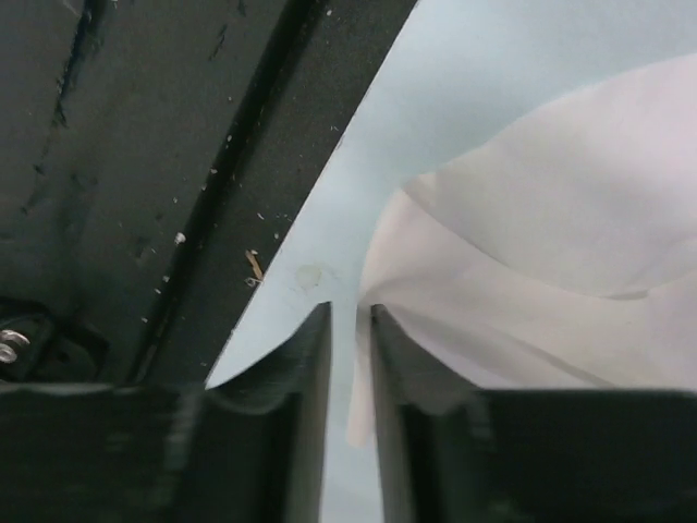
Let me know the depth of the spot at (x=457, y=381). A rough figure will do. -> Estimated at 0.08 meters.
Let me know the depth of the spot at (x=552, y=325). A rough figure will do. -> Estimated at 0.17 meters.
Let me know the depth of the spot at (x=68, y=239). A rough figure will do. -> Estimated at 0.18 meters.
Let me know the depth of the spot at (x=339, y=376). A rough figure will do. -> Estimated at 0.19 meters.
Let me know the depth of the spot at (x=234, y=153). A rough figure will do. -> Estimated at 0.16 meters.
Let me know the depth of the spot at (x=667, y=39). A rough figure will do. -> Estimated at 0.13 meters.
